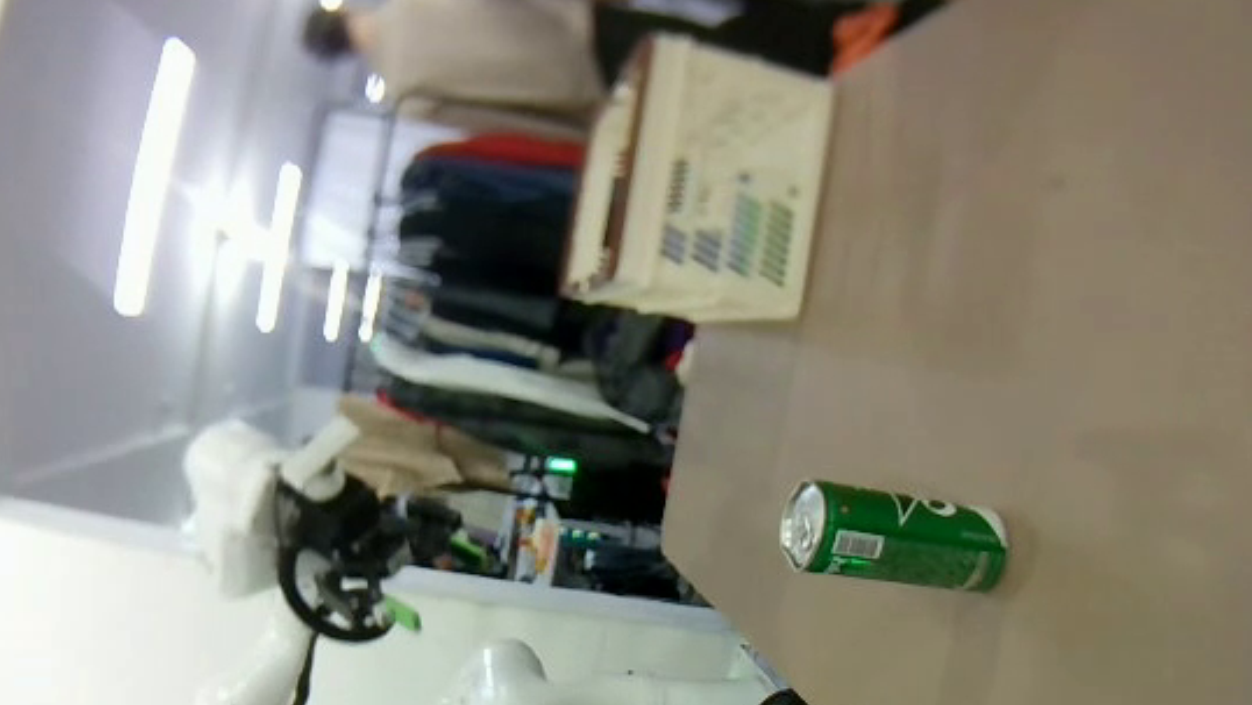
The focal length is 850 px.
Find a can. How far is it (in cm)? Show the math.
Location: (897, 536)
Endpoints: (889, 580), (899, 495)
Size in pixels = sqrt((899 - 889)^2 + (580 - 495)^2) = 86 px
True size ≈ 4.8 cm
Depth = focal length * true size / size in pixels = 850 * 4.8 / 86 = 47.4 cm
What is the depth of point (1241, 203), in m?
0.290
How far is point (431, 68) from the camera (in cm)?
228.3
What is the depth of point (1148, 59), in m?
0.348
